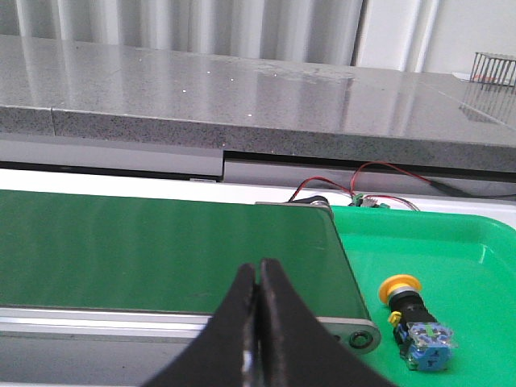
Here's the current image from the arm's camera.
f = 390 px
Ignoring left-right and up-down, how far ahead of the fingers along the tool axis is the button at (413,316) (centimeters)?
The button at (413,316): 15.8 cm.

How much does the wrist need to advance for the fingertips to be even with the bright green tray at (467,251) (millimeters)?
Looks like 288 mm.

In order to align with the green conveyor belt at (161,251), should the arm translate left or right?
Left, that's it.

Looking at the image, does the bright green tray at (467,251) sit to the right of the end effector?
yes

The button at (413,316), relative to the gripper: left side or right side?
Easy: right.

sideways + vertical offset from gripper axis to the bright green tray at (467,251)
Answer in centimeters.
The alignment correction needed for the bright green tray at (467,251) in gripper coordinates is 23.4 cm to the right and 15.4 cm down.

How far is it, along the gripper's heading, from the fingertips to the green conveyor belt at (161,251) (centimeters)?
Close to 17.4 cm.

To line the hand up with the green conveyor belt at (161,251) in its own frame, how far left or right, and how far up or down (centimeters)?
Shift 7.6 cm to the left and 8.6 cm down.

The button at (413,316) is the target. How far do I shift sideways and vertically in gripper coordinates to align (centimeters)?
Aligning the claw with the button at (413,316) in the gripper's own frame takes 12.2 cm to the right and 13.7 cm down.

